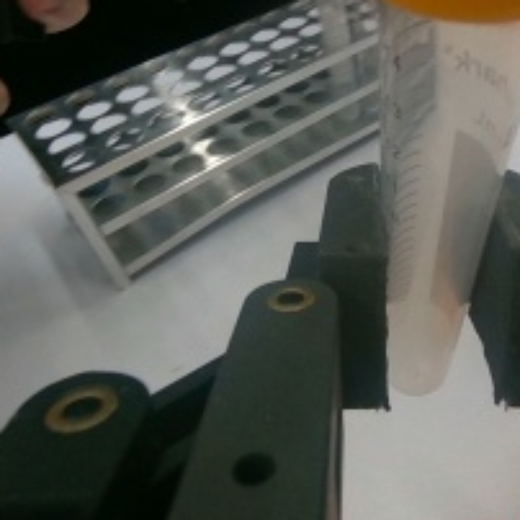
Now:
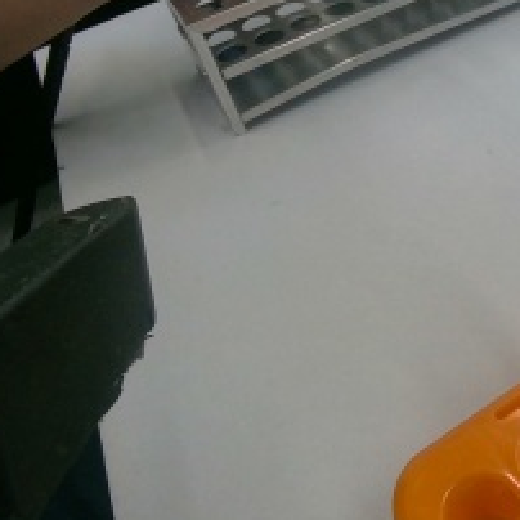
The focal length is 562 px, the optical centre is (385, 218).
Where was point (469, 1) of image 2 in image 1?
[351, 123]
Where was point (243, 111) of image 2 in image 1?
[127, 264]
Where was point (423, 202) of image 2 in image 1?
hidden
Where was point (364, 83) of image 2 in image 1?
[255, 217]
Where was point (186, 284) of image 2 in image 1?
hidden
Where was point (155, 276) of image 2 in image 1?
hidden
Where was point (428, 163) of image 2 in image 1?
hidden
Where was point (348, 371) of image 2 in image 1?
out of view
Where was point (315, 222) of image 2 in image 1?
hidden
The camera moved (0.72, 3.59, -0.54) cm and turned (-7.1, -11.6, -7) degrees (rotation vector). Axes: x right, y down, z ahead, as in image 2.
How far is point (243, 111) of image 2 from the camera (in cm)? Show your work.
Same point in image 1: (127, 264)
Lens distortion: small
With the camera's turn undone = (127, 264) rotated by (7.1, 11.6, 7) degrees = (255, 170)
Parallax in y = 170 - 111 = 59 px
Pixels from centre = 170 - 218 = -48 px
Depth = (focal length · move down - pixels from centre · move ahead) / parallax = (562 · 3.59 - (-48) · (-0.54)) / 59 = (2017.58 - 25.92) / 59 = 1991.66 / 59 = 33.8 cm
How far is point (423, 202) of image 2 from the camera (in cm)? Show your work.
Same point in image 1: hidden, so can't triangulate
Depth ≈ 27.0 cm
